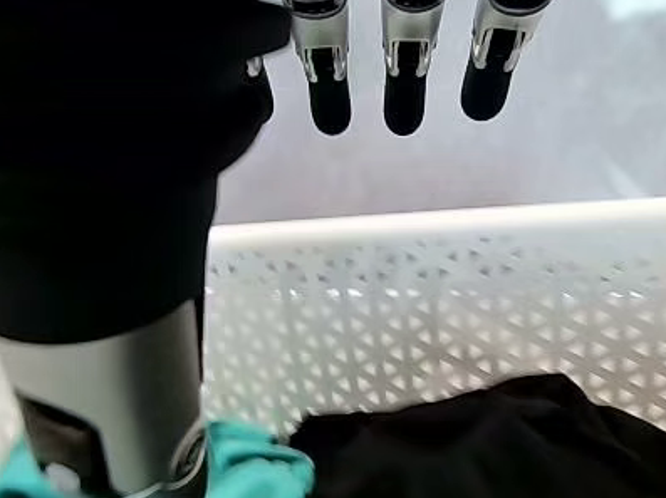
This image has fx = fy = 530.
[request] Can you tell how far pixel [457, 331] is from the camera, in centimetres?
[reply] Approximately 25.5 centimetres.
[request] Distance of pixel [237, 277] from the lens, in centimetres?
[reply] Roughly 26.0 centimetres from the viewpoint.
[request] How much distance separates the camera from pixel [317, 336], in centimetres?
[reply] Roughly 26.6 centimetres from the viewpoint.
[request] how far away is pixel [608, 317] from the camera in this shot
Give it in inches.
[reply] Pixel [608, 317] sits about 9.5 inches away.
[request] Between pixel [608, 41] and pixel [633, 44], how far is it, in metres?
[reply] About 0.019 metres apart.
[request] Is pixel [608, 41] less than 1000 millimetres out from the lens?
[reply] yes
